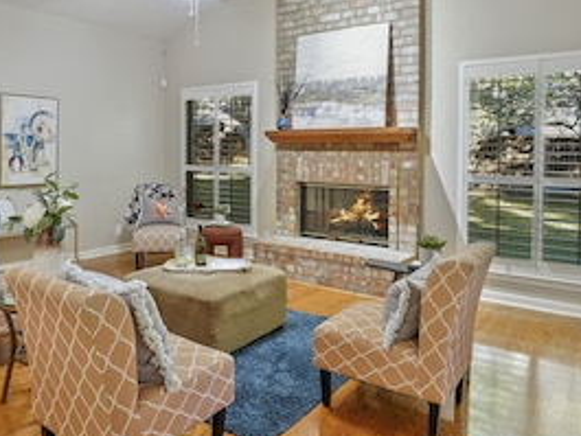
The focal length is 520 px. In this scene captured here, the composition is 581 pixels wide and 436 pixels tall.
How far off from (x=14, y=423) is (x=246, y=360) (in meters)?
1.44

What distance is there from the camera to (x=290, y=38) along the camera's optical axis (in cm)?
574

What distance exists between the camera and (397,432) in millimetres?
2810

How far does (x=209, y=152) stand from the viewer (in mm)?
6765

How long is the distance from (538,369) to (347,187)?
262 centimetres

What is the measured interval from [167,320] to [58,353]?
1.50 meters

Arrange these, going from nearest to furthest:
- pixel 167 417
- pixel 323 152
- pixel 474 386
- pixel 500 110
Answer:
pixel 167 417, pixel 474 386, pixel 500 110, pixel 323 152

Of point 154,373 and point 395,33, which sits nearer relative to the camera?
point 154,373

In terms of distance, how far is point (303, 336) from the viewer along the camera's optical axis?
399 centimetres

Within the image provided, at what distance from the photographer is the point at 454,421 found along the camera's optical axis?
295 centimetres

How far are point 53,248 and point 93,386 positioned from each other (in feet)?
3.37

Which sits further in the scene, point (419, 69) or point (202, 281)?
point (419, 69)

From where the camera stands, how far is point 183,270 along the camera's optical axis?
3.97m

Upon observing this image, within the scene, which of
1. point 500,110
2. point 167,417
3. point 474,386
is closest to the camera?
point 167,417

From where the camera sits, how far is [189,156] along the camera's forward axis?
7.01 metres

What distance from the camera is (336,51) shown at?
17.8 feet

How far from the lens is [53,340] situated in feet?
6.87

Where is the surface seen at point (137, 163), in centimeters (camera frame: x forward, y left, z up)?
(690, 215, 78)

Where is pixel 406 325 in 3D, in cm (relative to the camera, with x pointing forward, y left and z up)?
(281, -57, -53)

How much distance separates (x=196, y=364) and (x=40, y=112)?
450cm

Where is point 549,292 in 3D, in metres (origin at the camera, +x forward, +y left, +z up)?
(4.83, -2.19, -0.60)

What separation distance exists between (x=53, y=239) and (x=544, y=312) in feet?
13.4

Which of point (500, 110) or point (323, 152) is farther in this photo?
point (323, 152)
